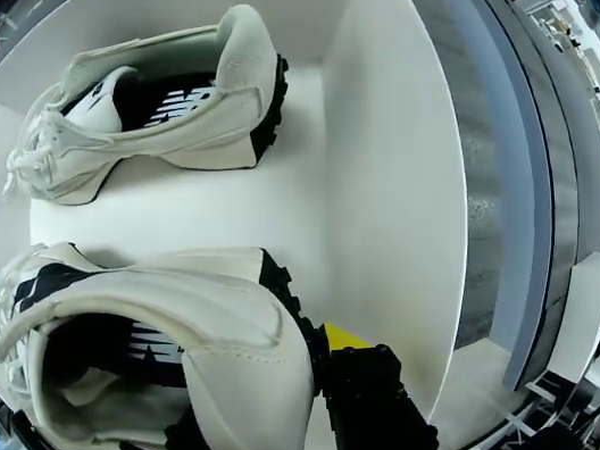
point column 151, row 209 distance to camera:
17.9 cm
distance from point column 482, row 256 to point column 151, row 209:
35.6 cm
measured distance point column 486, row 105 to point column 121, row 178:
44.8 cm
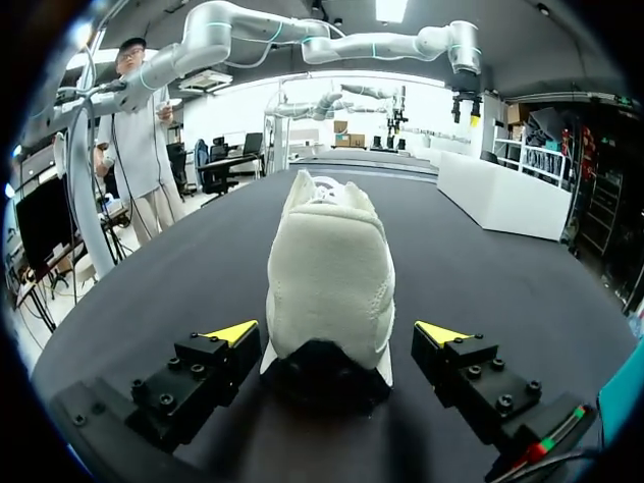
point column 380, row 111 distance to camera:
198.7 cm
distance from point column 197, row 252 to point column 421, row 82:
514.5 cm
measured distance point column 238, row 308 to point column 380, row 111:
244.8 cm
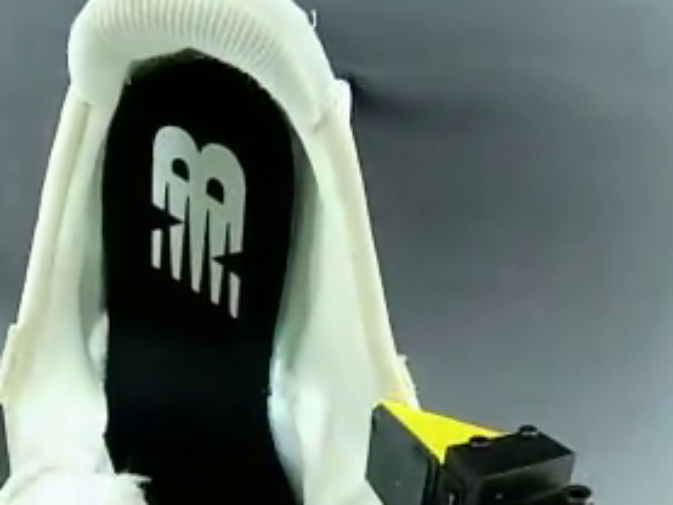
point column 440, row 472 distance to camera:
8.2 cm
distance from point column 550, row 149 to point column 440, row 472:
16.6 cm
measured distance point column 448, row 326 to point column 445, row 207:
4.9 cm
